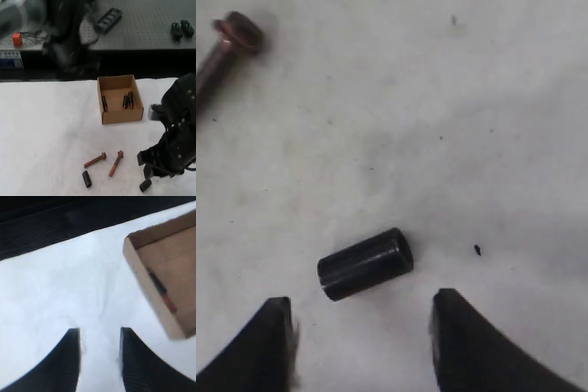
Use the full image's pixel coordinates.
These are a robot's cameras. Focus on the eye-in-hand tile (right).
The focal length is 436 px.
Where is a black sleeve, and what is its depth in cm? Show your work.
Position in the image: (366, 263)
Endpoints: (321, 283), (409, 246)
Size in pixels = √((409 − 321)² + (283 − 246)²) = 95 px
True size ≈ 3.3 cm
Depth = focal length × true size ÷ size in pixels = 436 × 3.3 ÷ 95 = 15.1 cm
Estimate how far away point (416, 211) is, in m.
0.15
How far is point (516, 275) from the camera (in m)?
0.15
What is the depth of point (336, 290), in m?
0.15
